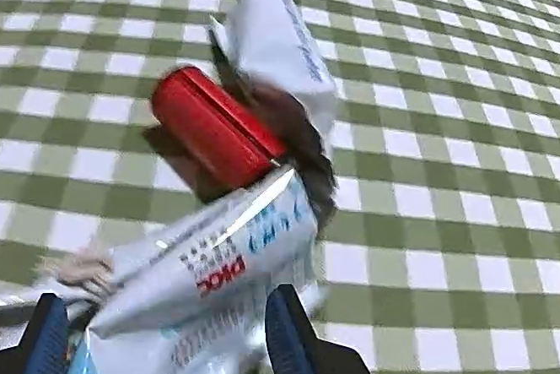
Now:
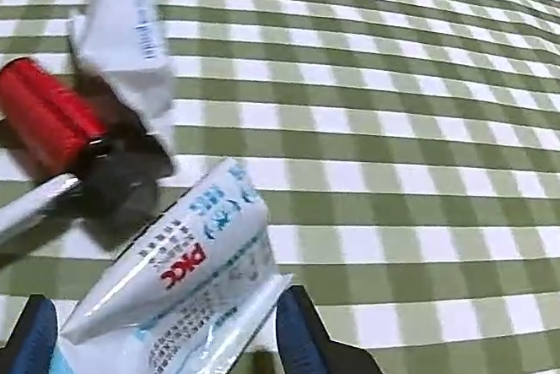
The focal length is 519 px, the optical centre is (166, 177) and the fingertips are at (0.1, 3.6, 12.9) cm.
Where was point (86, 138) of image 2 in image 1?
[267, 156]
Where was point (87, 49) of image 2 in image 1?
[246, 62]
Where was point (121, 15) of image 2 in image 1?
[279, 32]
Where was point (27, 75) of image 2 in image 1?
[197, 85]
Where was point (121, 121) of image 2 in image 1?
[287, 139]
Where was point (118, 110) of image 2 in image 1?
[286, 127]
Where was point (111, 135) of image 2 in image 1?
[288, 154]
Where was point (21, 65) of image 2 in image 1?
[189, 73]
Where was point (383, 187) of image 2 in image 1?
[449, 215]
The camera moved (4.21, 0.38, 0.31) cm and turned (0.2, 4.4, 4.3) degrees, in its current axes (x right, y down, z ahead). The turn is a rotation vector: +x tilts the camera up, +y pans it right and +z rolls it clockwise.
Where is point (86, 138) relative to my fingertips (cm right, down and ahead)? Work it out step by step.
Match in image 1: (267, 156)
Lens distortion: small
With the camera's turn undone = (267, 156) rotated by (-0.2, -4.4, -4.3) degrees = (224, 152)
Shift in x = 224 − 86 = 138 px
Pixels from centre = 224 − 166 = 58 px
Depth = (focal length × move right − pixels from centre × move ahead) ÷ shift = (519 × 4.21 − 58 × 0.31) ÷ 138 = (2184.99 − 17.98) ÷ 138 = 2167.01 ÷ 138 = 15.7 cm
Right of the camera = (x − centre x) × depth ÷ focal length = (86 − 166) × 15.7 ÷ 519 = -2.4 cm
Down from the camera = (y − centre y) × depth ÷ focal length = (138 − 177) × 15.7 ÷ 519 = -1.2 cm
From the fingertips = (right, down, depth) − fingertips = (-2.4, -1.2, 15.7) − (0.1, 3.6, 12.9) = (-2.5, -4.8, 2.8) cm
Would the fingertips close on that exact spot? no
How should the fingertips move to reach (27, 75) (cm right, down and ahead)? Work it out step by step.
Match in image 1: (197, 85)
Lens distortion: small
With the camera's turn undone = (197, 85) rotated by (-0.2, -4.4, -4.3) degrees = (150, 86)
Shift in x = 150 − 27 = 123 px
Pixels from centre = 150 − 166 = -16 px
Depth = (focal length × move right − pixels from centre × move ahead) ÷ shift = (519 × 4.21 − (-16) × 0.31) ÷ 123 = (2184.99 − (-4.96)) ÷ 123 = 2189.95 ÷ 123 = 17.8 cm
Right of the camera ≈ -4.9 cm
Down from the camera ≈ -3.6 cm
From the fingertips = (right, down, depth) − fingertips = (-4.9, -3.6, 17.8) − (0.1, 3.6, 12.9) = (-5.0, -7.2, 4.9) cm
Would the fingertips close on that exact spot? no
